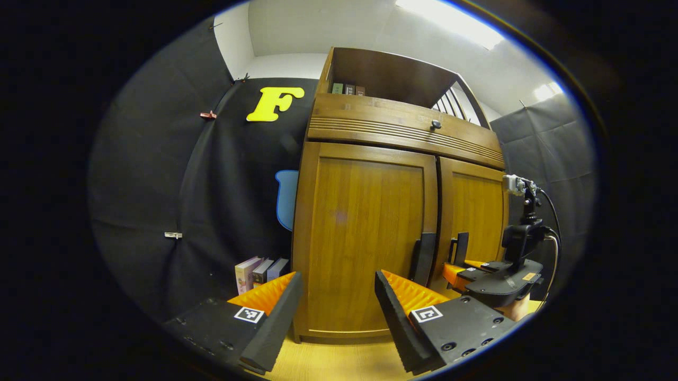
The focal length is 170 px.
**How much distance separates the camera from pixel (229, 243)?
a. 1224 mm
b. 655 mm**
b

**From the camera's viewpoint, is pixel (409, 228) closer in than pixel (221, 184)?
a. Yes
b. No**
a

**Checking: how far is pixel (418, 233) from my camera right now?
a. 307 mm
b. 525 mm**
a

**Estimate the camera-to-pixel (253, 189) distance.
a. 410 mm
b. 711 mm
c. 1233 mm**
b

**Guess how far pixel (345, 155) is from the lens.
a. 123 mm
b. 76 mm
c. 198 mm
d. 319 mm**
d

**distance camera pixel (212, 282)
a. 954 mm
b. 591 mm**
b

